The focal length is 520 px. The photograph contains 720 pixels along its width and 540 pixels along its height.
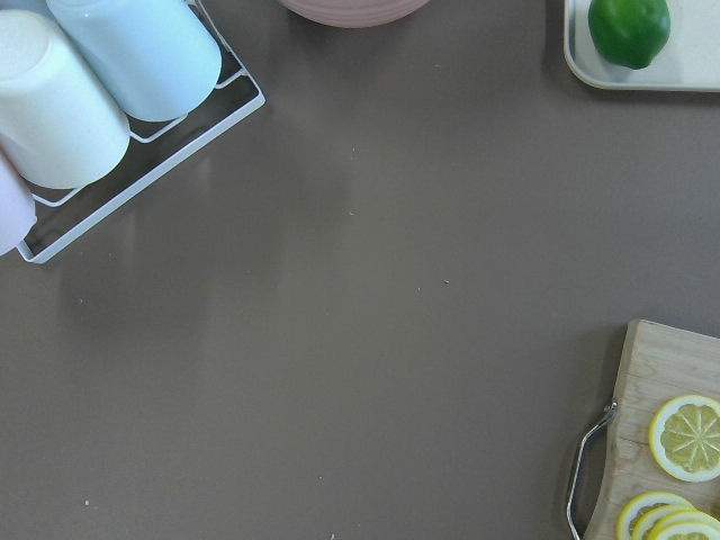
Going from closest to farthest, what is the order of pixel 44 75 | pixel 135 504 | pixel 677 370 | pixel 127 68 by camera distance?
pixel 44 75, pixel 127 68, pixel 677 370, pixel 135 504

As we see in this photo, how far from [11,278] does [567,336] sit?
43.0 cm

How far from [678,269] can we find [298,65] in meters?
0.330

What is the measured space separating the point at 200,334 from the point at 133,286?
0.066m

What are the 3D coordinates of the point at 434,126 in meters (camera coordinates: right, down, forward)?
(0.058, -0.114, 0.408)

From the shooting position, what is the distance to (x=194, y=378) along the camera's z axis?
15.56 inches

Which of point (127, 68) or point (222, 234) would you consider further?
point (222, 234)

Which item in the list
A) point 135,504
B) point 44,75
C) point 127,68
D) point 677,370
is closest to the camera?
point 44,75

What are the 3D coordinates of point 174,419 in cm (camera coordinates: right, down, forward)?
(-13.9, 10.9, 39.2)

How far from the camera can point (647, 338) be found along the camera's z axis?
36.6 cm

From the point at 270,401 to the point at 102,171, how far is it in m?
0.195

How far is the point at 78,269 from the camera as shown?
1.345ft

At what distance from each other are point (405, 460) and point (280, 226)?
7.80 inches

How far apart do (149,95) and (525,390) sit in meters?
0.319

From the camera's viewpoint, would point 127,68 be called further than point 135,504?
No

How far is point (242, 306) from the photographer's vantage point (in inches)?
15.73

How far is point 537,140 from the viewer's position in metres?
0.402

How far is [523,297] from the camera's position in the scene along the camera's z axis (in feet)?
1.276

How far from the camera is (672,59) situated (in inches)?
15.70

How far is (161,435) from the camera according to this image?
1.284 ft

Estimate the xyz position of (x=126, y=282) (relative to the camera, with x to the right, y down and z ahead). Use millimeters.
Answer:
(-182, 8, 407)

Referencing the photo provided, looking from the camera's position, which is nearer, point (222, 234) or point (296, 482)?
point (296, 482)

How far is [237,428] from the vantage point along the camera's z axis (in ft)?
1.276
